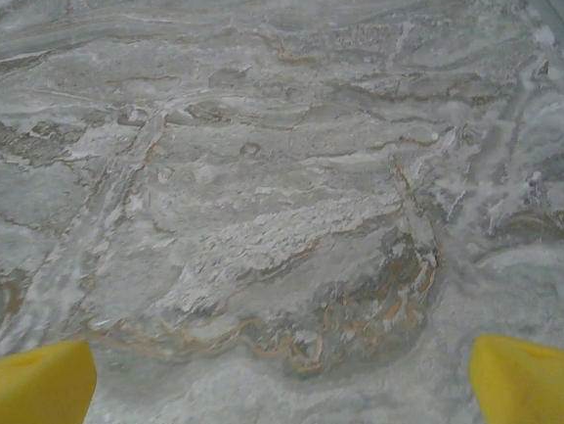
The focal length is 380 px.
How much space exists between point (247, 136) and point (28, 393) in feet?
0.727

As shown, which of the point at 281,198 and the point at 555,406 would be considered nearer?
the point at 555,406

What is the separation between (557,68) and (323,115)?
0.546 ft

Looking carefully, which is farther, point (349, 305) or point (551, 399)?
point (349, 305)

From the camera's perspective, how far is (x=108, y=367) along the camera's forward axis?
209mm

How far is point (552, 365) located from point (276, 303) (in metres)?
0.153

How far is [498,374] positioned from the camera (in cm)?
8.4

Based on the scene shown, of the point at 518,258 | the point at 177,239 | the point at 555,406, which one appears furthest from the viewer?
the point at 177,239

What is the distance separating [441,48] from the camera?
0.289 m

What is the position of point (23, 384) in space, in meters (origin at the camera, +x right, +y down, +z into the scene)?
(-0.048, 0.032, 0.070)

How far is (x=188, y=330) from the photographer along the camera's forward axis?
21.3 cm

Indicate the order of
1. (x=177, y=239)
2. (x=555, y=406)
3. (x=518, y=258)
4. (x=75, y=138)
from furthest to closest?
(x=75, y=138), (x=177, y=239), (x=518, y=258), (x=555, y=406)

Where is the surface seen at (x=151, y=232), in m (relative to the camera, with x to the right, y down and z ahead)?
(-0.085, 0.013, 0.247)

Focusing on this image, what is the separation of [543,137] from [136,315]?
0.274m

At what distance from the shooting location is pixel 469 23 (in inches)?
11.69

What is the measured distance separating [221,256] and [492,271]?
15.3cm

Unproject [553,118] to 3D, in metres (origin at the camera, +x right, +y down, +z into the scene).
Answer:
(0.176, -0.060, 0.246)

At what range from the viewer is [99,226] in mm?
254

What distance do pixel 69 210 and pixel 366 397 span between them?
0.735 ft

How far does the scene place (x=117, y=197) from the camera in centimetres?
26.3

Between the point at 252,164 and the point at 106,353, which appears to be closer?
the point at 106,353

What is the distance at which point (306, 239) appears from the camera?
23.0 cm

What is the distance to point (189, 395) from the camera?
0.198 metres
